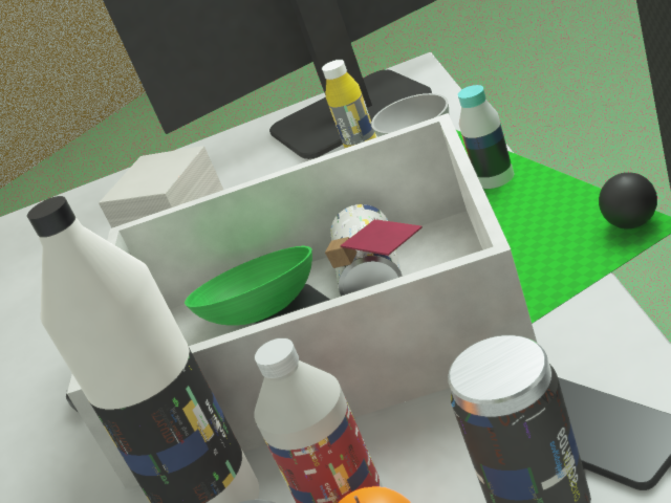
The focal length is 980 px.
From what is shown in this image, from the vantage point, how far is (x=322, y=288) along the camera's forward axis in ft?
3.552

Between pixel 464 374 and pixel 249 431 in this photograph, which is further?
pixel 249 431

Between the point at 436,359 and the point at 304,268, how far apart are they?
206 mm

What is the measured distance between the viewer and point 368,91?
1.496 m

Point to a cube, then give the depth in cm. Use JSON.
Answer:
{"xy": [340, 254], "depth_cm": 97.0}

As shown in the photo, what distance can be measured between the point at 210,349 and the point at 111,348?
0.136m

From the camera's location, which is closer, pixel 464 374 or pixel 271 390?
pixel 464 374

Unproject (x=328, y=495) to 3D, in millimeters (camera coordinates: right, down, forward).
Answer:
(-5, 186, 751)

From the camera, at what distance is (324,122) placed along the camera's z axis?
1.454m

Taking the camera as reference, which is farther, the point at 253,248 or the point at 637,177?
the point at 253,248

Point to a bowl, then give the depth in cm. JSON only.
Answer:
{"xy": [251, 278], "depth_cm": 111.1}

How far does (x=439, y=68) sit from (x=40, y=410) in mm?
792

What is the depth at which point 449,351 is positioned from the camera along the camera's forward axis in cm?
85.9

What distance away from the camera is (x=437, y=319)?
0.841m

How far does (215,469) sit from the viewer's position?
795 millimetres

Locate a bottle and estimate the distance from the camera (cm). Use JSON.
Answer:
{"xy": [135, 366], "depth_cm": 72.9}

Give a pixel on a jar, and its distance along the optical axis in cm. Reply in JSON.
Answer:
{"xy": [516, 423], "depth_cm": 64.0}

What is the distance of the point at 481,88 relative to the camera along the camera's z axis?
1106 millimetres

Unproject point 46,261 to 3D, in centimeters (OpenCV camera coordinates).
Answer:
(-20.9, 0.7, 70.9)

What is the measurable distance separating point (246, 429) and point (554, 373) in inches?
12.86

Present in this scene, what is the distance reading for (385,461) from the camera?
829 millimetres
